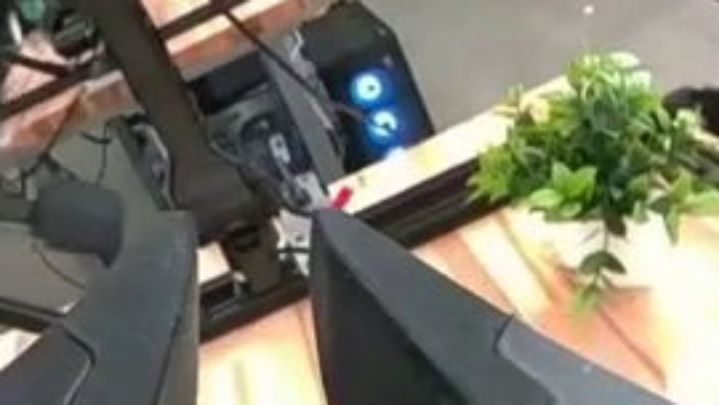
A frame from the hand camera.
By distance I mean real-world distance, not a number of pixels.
Operator: Measure pixel (x=685, y=1) to pixel (x=643, y=331), straight line.
Robot: 2682mm.
Operator: Could you estimate how far pixel (x=629, y=179) is from the camera?
Robot: 643mm.
Operator: Find the depth of pixel (x=627, y=110).
Robot: 637mm.
